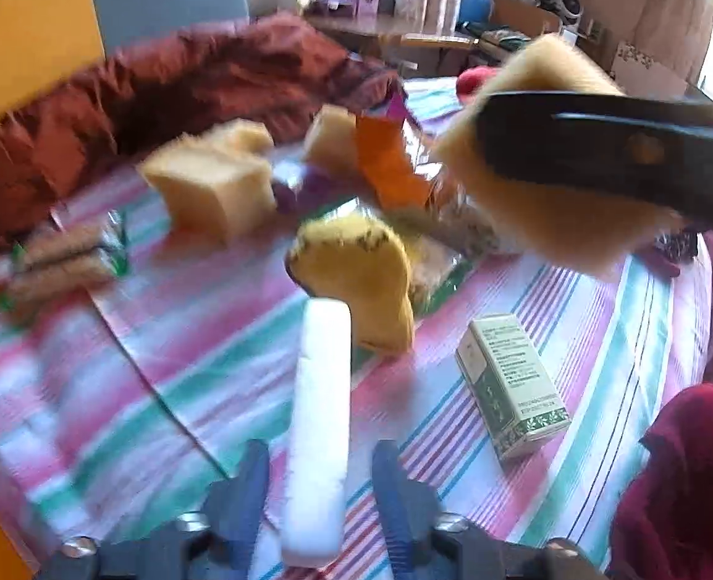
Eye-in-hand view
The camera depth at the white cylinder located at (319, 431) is 11.5 cm.
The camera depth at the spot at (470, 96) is 50.7 cm.
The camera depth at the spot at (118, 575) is 4.9 cm.
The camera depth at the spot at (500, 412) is 17.2 cm.
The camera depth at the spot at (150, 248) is 24.7 cm.
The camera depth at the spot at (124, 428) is 15.7 cm.
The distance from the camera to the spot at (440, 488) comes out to 16.0 cm.
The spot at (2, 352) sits 17.3 cm from the camera.
